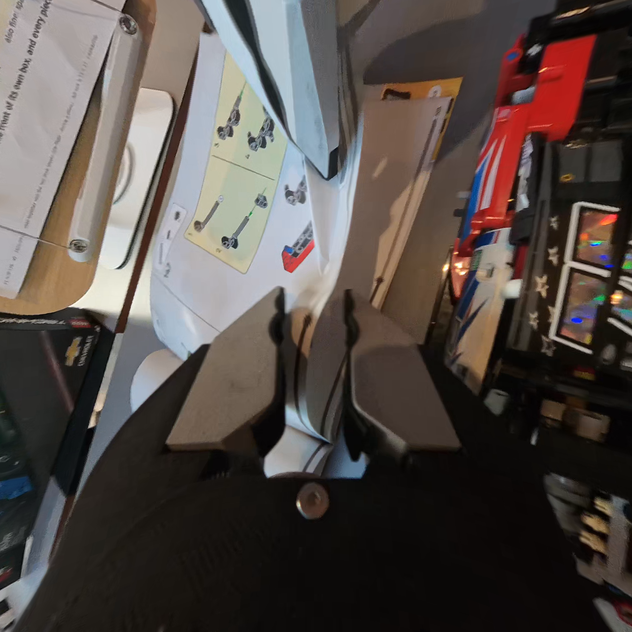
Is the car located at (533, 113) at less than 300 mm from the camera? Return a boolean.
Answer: True
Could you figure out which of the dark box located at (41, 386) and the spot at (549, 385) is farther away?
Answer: The dark box located at (41, 386) sits farther back.
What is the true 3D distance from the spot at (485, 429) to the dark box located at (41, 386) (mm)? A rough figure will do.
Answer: That's roughly 469 mm.
